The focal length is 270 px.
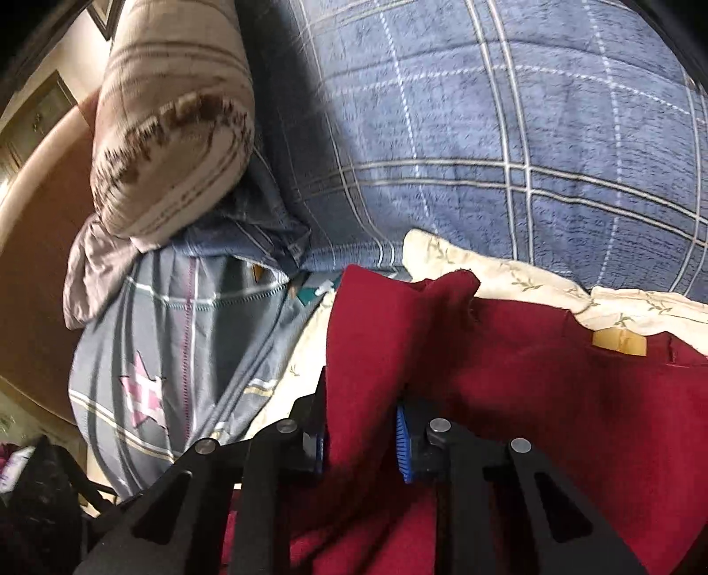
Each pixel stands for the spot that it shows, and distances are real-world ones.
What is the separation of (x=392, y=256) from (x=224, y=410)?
239 millimetres

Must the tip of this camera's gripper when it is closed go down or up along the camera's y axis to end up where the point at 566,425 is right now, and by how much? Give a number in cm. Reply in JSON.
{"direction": "down", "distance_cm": 2.6}

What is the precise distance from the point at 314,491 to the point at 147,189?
0.199 meters

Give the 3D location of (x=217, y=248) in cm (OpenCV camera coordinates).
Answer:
(-17.4, -6.0, 29.7)

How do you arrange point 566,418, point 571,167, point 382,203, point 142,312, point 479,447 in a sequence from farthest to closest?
point 142,312 → point 382,203 → point 571,167 → point 566,418 → point 479,447

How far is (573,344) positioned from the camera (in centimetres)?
12.7

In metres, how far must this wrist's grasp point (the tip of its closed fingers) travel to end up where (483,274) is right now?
0.127

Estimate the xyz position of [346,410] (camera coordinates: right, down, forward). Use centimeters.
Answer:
(-0.4, 3.7, 8.2)

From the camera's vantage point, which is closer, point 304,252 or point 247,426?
point 247,426

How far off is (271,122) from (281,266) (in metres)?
0.177

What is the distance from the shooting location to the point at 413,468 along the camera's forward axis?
62mm

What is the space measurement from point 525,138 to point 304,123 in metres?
0.195

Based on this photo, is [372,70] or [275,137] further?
[275,137]

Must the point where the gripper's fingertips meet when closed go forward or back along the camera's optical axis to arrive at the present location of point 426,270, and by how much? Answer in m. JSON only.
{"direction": "forward", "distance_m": 0.084}

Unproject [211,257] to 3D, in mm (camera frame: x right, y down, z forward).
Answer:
(-185, -50, 302)

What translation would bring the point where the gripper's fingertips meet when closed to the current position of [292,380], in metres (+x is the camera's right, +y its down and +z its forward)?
(-0.063, 0.041, 0.111)

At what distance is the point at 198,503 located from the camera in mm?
40

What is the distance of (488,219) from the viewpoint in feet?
0.580

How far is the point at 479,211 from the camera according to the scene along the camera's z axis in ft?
0.579

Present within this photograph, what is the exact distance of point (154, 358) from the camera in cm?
26.1

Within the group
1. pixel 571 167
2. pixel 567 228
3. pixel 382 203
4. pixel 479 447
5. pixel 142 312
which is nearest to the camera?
pixel 479 447

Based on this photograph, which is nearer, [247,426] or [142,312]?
[247,426]

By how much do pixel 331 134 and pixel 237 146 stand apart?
0.277 ft

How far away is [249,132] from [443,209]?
169mm

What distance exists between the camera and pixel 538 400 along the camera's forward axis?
0.100m

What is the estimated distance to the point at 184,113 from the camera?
111 mm

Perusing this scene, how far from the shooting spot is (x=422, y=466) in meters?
0.062
